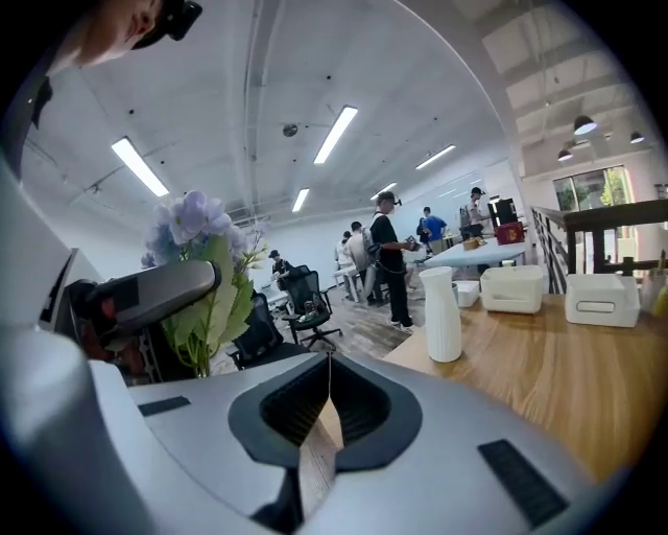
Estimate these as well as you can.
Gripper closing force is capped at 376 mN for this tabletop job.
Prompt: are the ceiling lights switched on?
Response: Yes, they're on.

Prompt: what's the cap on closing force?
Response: Closing force is capped at 376 mN.

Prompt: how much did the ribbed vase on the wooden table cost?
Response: Can't tell what the vase cost from a photo.

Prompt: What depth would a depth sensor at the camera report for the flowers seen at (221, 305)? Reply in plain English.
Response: Looks like 0.11 meters.

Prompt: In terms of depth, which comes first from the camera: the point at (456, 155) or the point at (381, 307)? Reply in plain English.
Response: The point at (381, 307), I think.

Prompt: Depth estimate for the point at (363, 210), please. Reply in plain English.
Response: It's 6.02 meters away.

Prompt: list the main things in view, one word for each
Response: vase, bins, flowers, chairs, tables, people, railing, gripper

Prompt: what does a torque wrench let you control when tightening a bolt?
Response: How much torque is applied

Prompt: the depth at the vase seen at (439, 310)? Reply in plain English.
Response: Looks like 0.33 meters.

